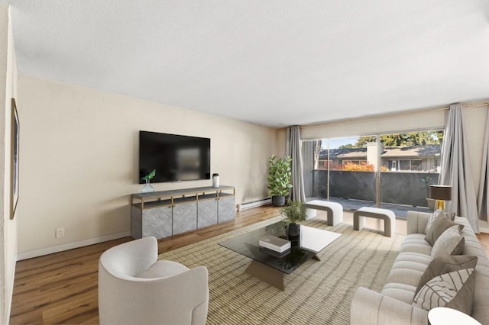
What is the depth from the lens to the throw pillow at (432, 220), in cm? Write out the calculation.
Edges: (443, 210), (424, 232)
True size across the view ≈ 35.1 cm
Size in pixels = √((443 - 424)² + (232 - 210)²) = 29 px
Focal length ≈ 210 px
Distance from the camera = focal length × true size / size in pixels = 210 × 35.1 / 29 = 254.2 cm
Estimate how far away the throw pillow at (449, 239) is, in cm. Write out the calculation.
Edges: (432, 246), (464, 245)
True size across the view ≈ 25.1 cm
Size in pixels = √((464 - 432)² + (246 - 245)²) = 32 px
Distance from the camera = focal length × true size / size in pixels = 210 × 25.1 / 32 = 164.7 cm
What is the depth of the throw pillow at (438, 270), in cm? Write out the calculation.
Edges: (417, 285), (477, 259)
True size across the view ≈ 38.1 cm
Size in pixels = √((477 - 417)² + (285 - 259)²) = 65 px
Distance from the camera = focal length × true size / size in pixels = 210 × 38.1 / 65 = 123.1 cm
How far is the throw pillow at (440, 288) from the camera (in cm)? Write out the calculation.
Edges: (413, 297), (474, 297)
True size across the view ≈ 31.8 cm
Size in pixels = 474 - 413 = 61 px
Distance from the camera = focal length × true size / size in pixels = 210 × 31.8 / 61 = 109.5 cm
